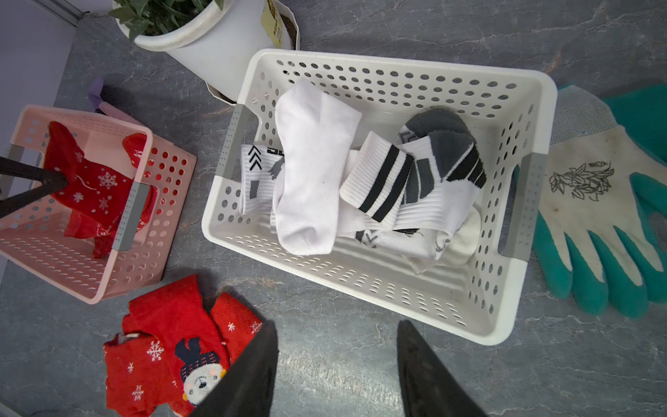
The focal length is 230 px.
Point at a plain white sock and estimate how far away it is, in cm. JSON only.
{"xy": [316, 120], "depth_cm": 24.6}
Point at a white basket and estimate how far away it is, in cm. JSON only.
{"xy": [503, 100], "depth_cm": 22.2}
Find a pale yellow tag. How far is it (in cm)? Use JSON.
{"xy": [272, 21], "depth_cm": 28.2}
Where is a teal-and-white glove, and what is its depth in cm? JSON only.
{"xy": [603, 259], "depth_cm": 20.9}
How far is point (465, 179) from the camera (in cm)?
21.3
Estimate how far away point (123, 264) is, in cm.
29.4
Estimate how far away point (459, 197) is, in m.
0.211
